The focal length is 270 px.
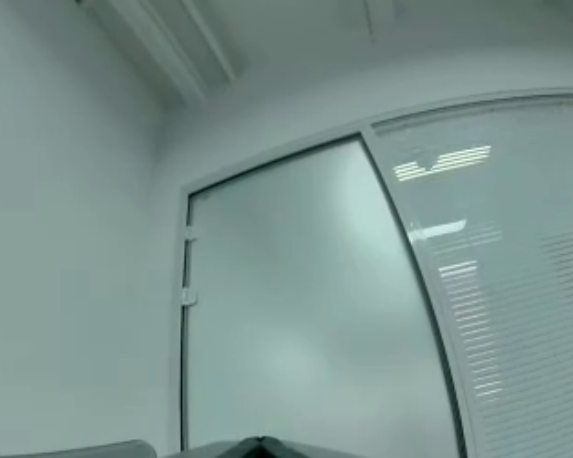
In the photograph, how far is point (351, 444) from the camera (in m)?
0.624

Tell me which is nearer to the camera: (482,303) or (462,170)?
(482,303)

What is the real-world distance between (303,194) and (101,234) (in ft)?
3.038

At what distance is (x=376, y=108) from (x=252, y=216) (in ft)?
2.653

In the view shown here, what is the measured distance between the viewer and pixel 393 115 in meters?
1.280

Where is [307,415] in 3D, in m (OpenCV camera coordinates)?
(0.074, 0.556, 0.708)

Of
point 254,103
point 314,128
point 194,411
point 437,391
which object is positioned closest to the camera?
point 437,391

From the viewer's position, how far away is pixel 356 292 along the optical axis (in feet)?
2.926

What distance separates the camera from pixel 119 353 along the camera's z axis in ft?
3.091

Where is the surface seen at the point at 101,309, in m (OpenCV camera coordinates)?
(-0.762, 0.297, 0.954)

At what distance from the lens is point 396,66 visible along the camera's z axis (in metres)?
1.531

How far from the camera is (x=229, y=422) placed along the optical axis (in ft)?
2.469

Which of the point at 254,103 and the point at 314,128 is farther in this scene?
the point at 254,103

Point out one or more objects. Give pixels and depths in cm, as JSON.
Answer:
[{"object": "door", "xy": [302, 325], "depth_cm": 88.3}]

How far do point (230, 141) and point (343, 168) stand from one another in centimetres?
70.3

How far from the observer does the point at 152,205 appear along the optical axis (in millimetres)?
1509

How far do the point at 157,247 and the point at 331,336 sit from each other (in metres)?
0.949

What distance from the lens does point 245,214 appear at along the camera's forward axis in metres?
1.255
